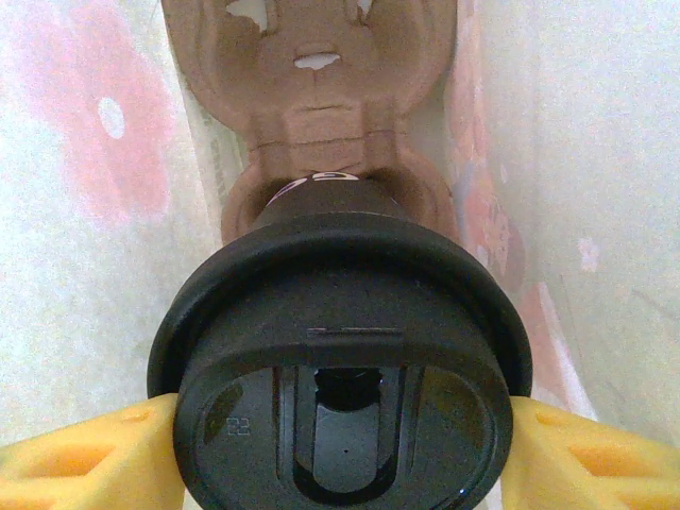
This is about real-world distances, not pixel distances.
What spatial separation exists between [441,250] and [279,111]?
0.11m

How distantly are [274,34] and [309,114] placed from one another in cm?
3.4

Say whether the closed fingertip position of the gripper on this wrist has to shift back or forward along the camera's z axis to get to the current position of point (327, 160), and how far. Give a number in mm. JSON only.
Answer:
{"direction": "forward", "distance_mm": 80}

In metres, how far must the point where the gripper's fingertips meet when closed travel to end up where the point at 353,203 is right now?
0.05

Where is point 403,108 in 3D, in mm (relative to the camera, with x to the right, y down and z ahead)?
(26, -61, 169)

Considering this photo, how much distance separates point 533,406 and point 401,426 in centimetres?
2.9

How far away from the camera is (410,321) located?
2.82 inches

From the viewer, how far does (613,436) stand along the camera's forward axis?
0.07 m

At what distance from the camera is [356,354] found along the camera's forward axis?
0.220 ft

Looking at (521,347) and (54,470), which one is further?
(521,347)

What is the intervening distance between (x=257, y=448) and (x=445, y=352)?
4.0 cm

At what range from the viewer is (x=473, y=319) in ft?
0.28

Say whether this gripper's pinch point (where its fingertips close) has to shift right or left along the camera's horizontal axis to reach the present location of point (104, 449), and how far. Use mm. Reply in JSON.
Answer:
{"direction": "left", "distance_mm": 40}

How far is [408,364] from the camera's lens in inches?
2.72

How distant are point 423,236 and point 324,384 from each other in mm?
34

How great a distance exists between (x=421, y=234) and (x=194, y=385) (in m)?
0.05

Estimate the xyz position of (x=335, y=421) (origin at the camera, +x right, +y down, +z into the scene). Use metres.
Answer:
(-0.001, 0.030, 0.077)

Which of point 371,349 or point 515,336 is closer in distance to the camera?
point 371,349

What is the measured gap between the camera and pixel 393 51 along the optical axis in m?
0.17

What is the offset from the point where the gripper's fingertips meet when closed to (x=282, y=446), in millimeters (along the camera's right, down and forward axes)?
(-11, -1, -15)

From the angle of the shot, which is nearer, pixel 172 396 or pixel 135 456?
pixel 135 456

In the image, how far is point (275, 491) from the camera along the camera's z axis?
82 millimetres

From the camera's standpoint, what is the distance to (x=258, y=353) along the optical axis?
0.224 ft

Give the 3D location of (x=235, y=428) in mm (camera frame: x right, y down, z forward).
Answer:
(-19, 31, 77)

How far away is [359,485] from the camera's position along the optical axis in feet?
0.27
